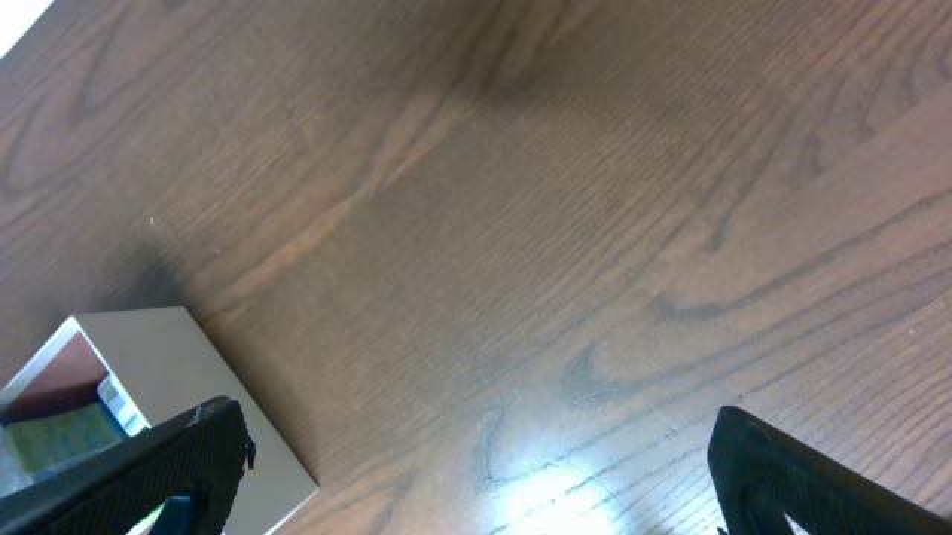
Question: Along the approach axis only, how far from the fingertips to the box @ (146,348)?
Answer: 8.2 in

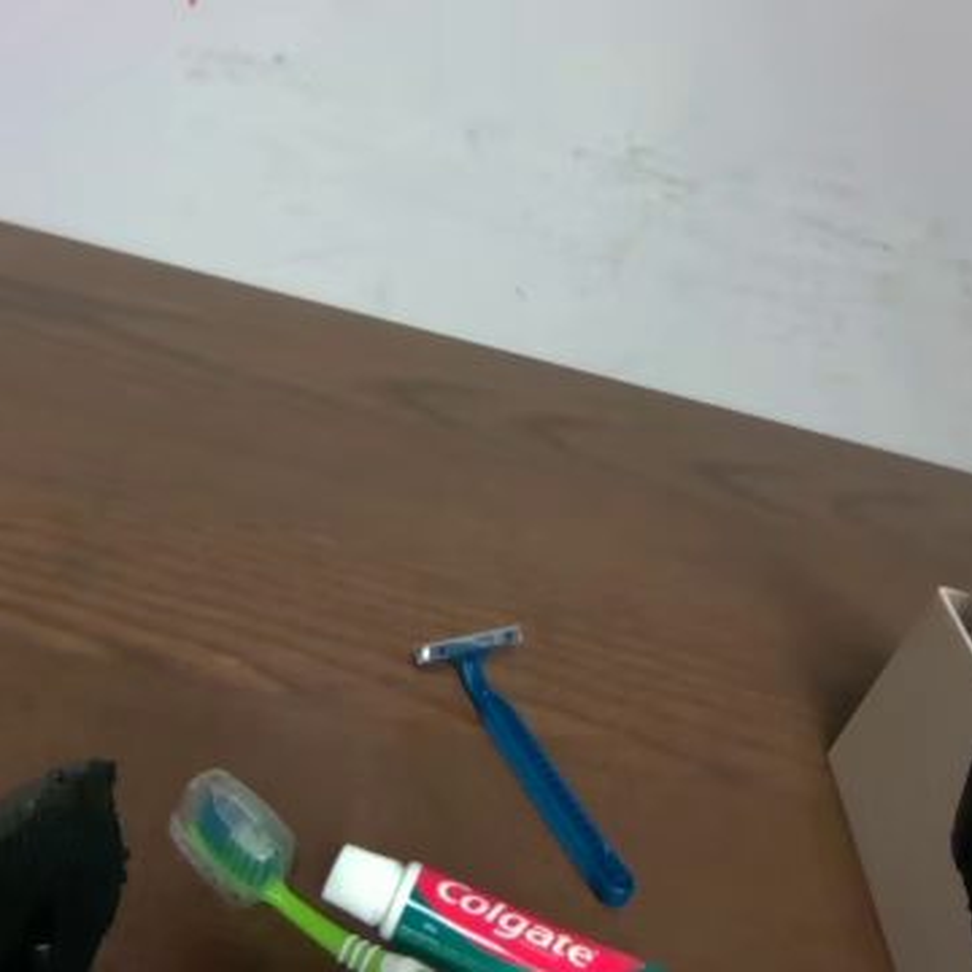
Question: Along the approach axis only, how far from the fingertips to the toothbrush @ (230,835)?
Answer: 4.1 in

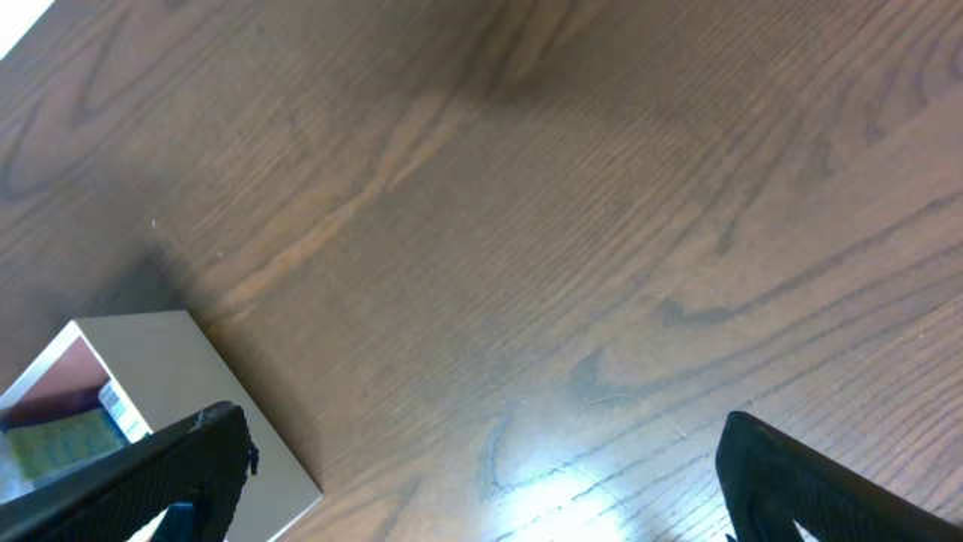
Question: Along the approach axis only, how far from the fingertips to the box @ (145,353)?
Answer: 8.1 in

